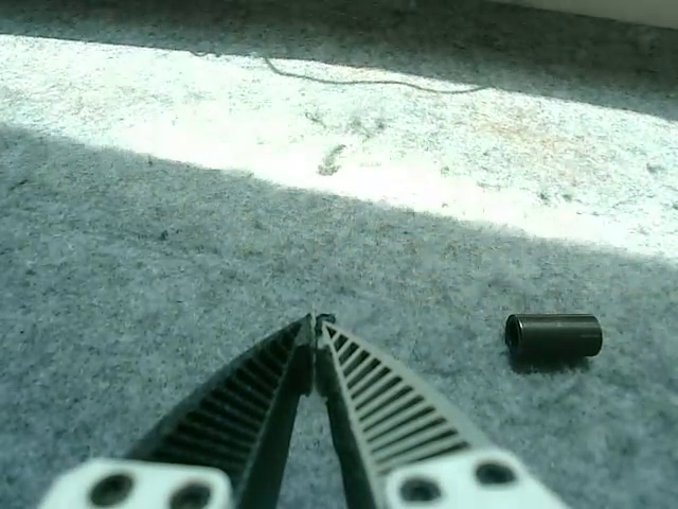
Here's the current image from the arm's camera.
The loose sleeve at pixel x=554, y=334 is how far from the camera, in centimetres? roughly 19.6 cm
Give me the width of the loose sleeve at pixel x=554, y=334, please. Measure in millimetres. roughly 19 mm
